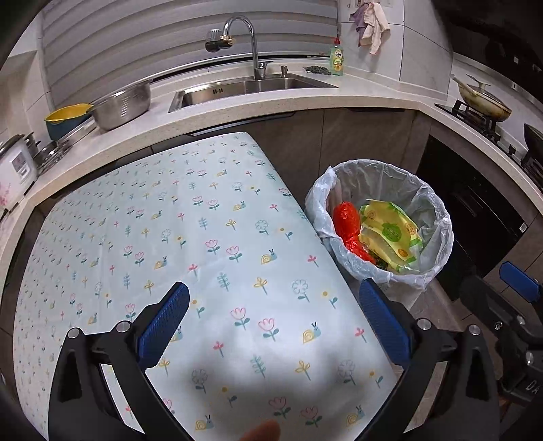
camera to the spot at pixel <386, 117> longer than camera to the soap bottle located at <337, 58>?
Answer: No.
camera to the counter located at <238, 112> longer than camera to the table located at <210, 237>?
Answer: Yes.
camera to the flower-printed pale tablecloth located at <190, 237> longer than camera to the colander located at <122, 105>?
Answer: No.
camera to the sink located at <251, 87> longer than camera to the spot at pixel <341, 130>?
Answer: Yes.
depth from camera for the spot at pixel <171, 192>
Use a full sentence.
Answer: The z-distance from the camera to the spot at pixel <171, 192> is 13.2 inches.
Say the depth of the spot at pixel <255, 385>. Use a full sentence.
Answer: From the lens, the spot at pixel <255, 385> is about 5.6 inches away.
